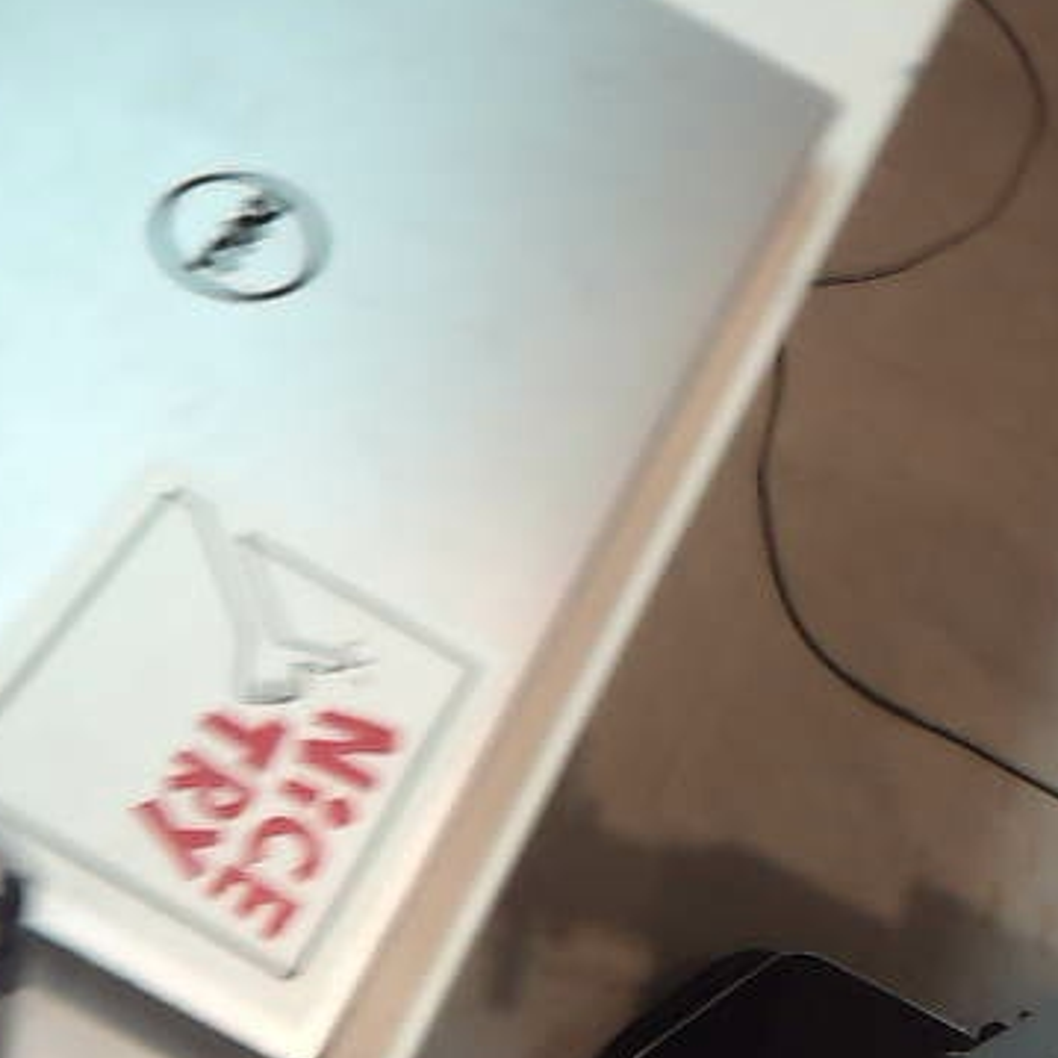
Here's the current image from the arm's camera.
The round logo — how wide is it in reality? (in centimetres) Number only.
4.2

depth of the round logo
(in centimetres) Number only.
32.4

